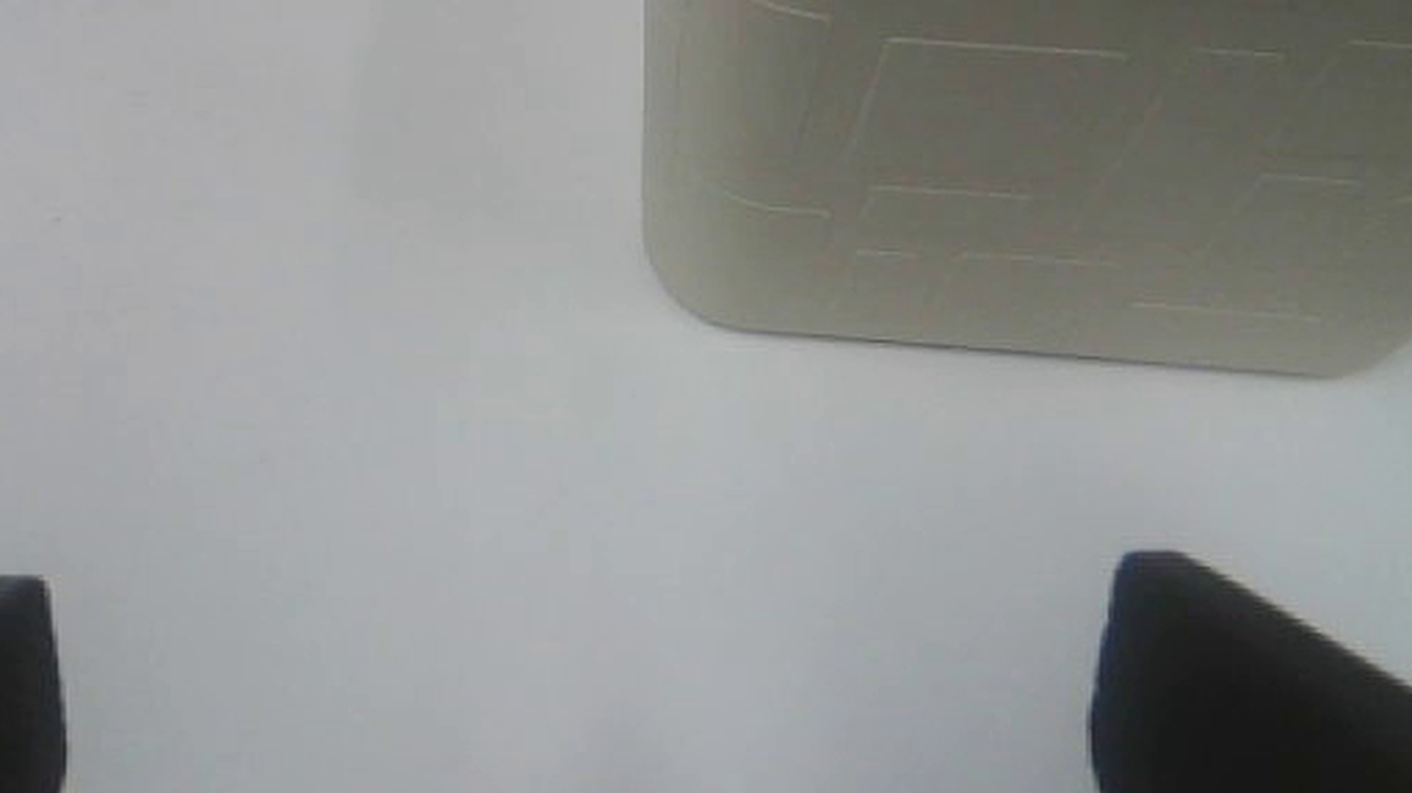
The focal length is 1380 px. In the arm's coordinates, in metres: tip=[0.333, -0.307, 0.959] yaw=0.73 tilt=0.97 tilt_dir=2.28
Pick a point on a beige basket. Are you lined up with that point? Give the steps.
Beige basket: pixel (1037, 106)
Spot straight below the gripper: below the picture
Offset right in the picture ≈ 0.100 m
Offset up in the picture ≈ 0.149 m
Picture right, in the arm's axes = (cos(yaw), sin(yaw)) = (cos(0.73), sin(0.73)) = (0.745, 0.667)
Picture up, in the arm's axes = (-sin(yaw), cos(yaw)) = (-0.667, 0.745)
Move = offset right × picture right + offset up × picture up = 0.100 × (0.745, 0.667) + 0.149 × (-0.667, 0.745) = (-0.025, 0.178) m
Target = tip + move = (0.333, -0.307) + (-0.025, 0.178) = (0.308, -0.129) m
Length of the move = √((-0.025)² + 0.178²) = 0.180 m
Lined up (within 0.02 m)? 0.180 ≥ 0.02, so no
